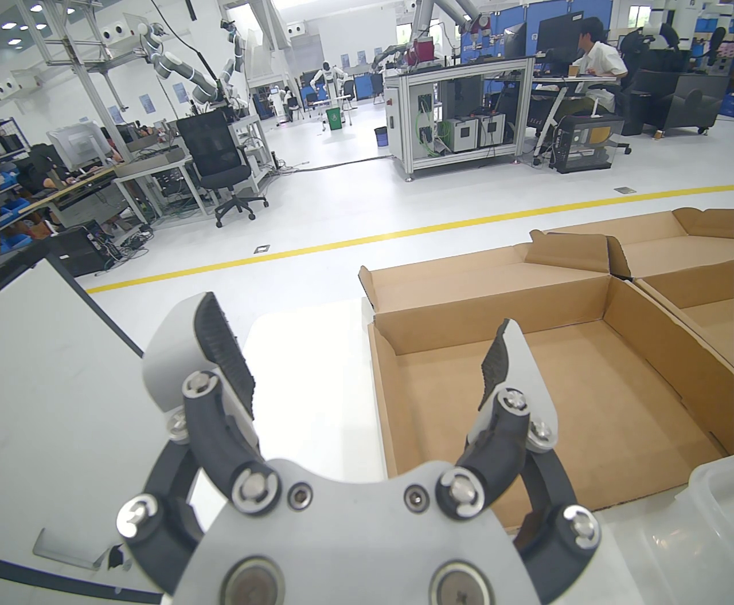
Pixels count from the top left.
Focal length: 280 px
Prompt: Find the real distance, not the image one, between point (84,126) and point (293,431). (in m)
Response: around 4.668 meters

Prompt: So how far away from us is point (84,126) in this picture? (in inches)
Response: around 114.8 inches

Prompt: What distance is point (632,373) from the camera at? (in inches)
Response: around 11.5 inches

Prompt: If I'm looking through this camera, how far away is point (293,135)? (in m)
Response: around 5.405 meters

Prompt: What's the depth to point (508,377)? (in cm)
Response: around 9.1 centimeters

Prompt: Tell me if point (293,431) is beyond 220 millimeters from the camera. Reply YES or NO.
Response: YES

